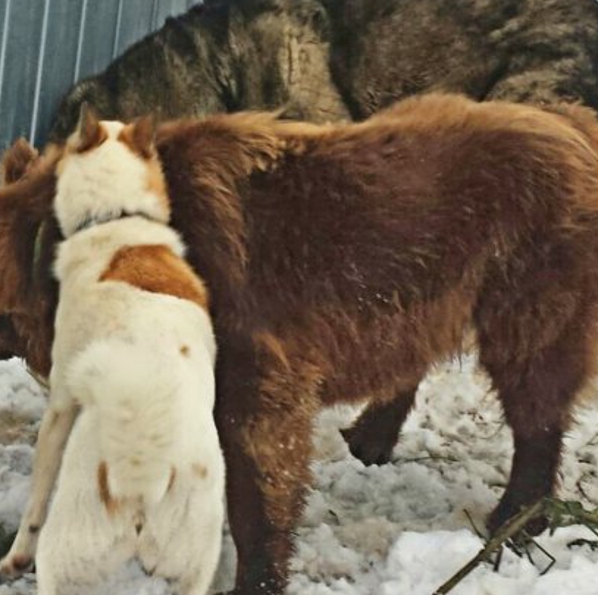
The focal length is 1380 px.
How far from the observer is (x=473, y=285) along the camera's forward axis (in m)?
4.01

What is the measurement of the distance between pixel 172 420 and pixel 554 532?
4.74 ft

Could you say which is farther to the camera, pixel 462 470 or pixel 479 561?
pixel 462 470

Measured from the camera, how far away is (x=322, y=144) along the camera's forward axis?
3.93 meters

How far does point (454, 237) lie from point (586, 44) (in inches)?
82.5

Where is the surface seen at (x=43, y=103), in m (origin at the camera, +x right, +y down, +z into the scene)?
(-1.09, -0.82, 5.83)

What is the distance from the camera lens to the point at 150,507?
337 centimetres

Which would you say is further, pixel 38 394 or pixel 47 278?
pixel 38 394

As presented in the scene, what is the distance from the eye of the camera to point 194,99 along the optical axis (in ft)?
18.7

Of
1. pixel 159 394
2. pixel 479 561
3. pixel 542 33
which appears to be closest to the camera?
pixel 159 394

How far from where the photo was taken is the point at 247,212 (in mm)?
3823

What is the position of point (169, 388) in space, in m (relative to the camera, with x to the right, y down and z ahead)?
(-0.31, 0.22, 3.34)

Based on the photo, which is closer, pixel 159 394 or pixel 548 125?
pixel 159 394

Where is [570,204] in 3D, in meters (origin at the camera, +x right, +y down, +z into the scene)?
(0.79, -0.27, 4.00)

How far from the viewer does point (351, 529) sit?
4.35m

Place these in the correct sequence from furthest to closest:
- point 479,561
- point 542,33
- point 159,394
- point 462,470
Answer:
1. point 542,33
2. point 462,470
3. point 479,561
4. point 159,394

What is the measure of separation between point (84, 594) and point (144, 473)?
0.72 m

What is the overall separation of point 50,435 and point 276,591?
0.76 meters

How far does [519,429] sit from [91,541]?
147cm

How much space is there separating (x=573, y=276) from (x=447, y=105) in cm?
64

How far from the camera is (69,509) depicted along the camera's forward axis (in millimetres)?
3389

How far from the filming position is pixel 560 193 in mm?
3987

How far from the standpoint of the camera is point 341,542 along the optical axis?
14.0ft
